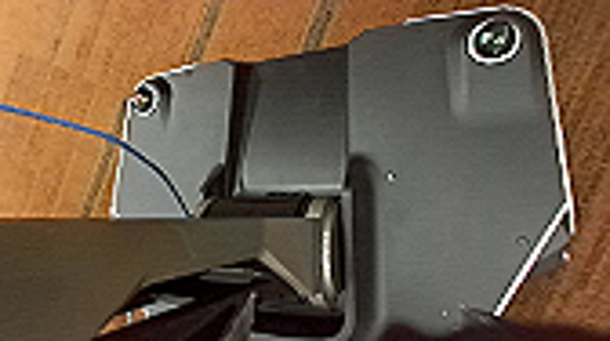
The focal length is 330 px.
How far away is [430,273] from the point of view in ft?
1.221

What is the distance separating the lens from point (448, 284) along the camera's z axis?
1.199 feet

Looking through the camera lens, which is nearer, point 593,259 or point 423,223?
point 423,223

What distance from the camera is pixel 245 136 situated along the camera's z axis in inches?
20.81

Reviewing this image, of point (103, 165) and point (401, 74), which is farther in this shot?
point (103, 165)

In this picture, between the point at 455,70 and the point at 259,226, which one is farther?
the point at 455,70

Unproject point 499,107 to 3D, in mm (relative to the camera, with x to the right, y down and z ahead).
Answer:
(227, -74, 382)

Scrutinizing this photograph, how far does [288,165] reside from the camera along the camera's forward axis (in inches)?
19.39

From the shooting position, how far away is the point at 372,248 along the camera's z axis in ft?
1.284

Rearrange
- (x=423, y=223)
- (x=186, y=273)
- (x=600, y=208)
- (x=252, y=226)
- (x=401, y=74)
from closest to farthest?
1. (x=186, y=273)
2. (x=252, y=226)
3. (x=423, y=223)
4. (x=401, y=74)
5. (x=600, y=208)

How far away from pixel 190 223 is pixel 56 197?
1148mm

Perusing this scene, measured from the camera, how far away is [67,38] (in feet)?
3.583

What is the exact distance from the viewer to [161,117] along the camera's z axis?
562 millimetres

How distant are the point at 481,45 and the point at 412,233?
240 mm

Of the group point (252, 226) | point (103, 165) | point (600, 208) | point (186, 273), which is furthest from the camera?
point (103, 165)

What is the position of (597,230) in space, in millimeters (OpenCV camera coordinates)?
(478, 98, 535)

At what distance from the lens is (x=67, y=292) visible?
0.423 feet

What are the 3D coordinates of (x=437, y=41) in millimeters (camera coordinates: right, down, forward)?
(169, -164, 417)

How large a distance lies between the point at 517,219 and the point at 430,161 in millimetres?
110

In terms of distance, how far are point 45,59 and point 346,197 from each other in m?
1.264

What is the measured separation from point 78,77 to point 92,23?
0.594 feet

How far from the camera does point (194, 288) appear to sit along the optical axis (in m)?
0.266

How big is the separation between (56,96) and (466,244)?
1303mm
